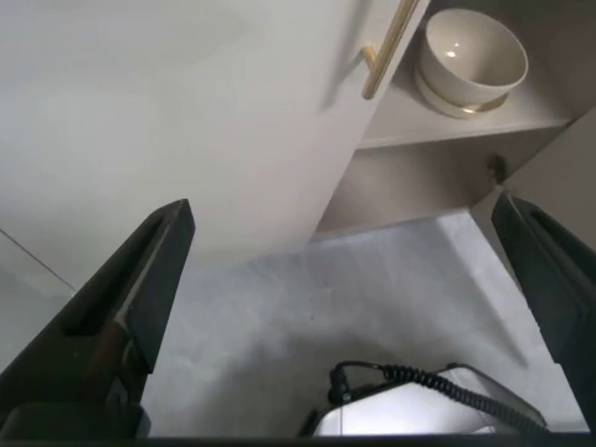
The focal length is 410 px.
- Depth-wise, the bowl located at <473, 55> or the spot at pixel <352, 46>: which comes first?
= spot at pixel <352, 46>
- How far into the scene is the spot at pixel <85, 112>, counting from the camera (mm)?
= 318
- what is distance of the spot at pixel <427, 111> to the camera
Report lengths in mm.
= 568
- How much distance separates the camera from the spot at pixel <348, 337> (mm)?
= 833
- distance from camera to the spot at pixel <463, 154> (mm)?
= 864
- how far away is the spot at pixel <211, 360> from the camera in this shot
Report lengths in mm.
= 764
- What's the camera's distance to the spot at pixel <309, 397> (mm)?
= 772
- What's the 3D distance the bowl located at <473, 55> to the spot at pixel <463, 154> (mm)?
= 301
